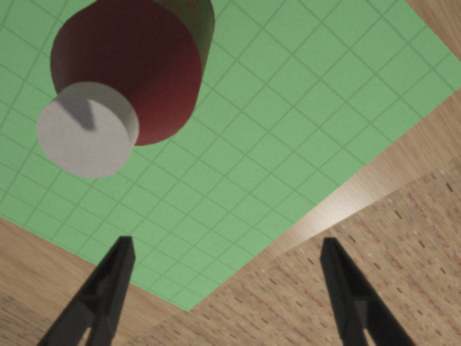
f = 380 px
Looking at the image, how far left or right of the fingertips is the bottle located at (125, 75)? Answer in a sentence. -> It's 1.5 in left.
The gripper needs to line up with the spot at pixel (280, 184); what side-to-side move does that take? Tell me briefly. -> Estimate: 1.8 in right.
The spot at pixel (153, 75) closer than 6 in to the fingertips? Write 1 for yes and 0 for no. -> 1
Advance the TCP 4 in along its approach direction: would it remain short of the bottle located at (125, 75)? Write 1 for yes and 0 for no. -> 0
